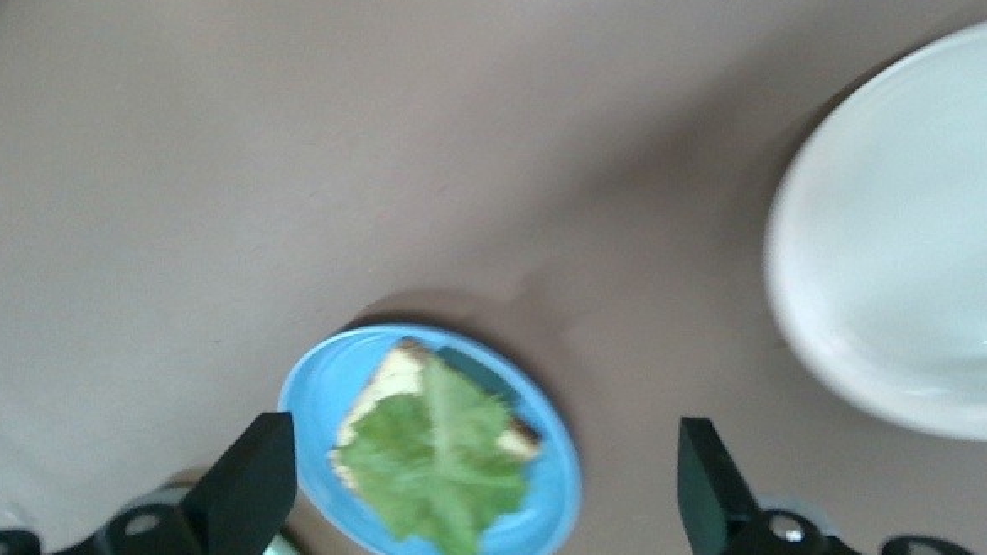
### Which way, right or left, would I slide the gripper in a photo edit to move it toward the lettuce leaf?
Left

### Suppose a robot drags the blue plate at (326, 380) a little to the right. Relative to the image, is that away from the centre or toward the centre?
Toward the centre

